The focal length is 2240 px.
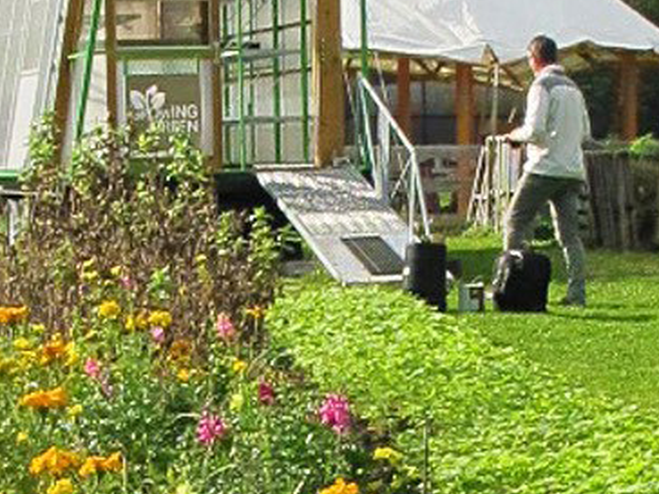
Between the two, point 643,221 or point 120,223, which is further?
point 643,221

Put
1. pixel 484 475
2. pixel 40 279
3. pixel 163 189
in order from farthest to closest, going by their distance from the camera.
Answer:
pixel 163 189, pixel 40 279, pixel 484 475

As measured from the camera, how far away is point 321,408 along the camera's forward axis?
21.6 ft

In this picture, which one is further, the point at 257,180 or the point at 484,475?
the point at 257,180

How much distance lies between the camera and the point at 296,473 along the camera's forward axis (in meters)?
6.06

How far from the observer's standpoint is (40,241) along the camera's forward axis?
36.5 feet

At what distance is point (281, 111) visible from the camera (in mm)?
19987

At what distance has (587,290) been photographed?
15.2 metres

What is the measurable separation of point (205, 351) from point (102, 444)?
1557 mm

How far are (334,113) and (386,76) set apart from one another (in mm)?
15219

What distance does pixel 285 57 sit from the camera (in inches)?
786

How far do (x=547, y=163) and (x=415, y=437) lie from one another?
598 cm

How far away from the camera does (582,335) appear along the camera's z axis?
39.6 ft

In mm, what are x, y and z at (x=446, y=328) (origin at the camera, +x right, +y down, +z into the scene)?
(555, 388, 10650)

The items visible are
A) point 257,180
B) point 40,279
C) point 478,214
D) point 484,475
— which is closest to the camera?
point 484,475

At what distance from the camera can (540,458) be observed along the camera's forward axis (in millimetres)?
7193

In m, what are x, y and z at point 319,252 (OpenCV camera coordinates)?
(-0.07, 0.04, 15.38)

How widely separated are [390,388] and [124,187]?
4346 mm

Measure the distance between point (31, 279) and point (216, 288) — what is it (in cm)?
98

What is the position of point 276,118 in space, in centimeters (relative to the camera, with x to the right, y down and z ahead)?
(-47, -114, 2001)

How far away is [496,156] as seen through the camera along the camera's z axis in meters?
22.3

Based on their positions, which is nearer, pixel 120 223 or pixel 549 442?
pixel 549 442

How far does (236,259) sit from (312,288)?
12.4ft
